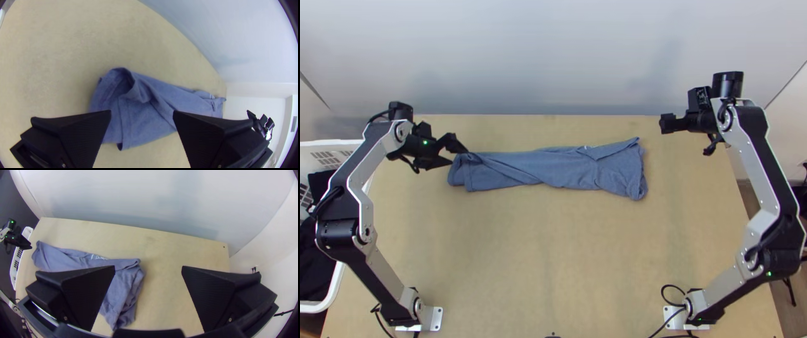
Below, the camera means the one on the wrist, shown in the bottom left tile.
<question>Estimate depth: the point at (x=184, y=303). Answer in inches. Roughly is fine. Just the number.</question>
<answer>10</answer>
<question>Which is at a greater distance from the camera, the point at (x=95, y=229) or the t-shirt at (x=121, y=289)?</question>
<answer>point at (x=95, y=229)</answer>
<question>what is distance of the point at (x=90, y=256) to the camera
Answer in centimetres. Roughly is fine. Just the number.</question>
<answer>33</answer>
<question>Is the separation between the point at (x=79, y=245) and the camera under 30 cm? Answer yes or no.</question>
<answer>No</answer>
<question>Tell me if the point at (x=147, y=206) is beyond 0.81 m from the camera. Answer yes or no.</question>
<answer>No</answer>
